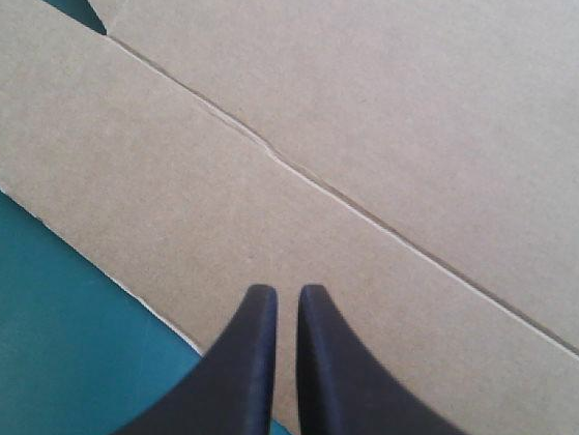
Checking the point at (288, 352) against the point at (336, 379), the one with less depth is the point at (336, 379).
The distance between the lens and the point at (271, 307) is 10.6 centimetres.
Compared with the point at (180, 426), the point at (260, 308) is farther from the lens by 3.8 centimetres.
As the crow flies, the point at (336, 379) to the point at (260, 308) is 2.8 centimetres.
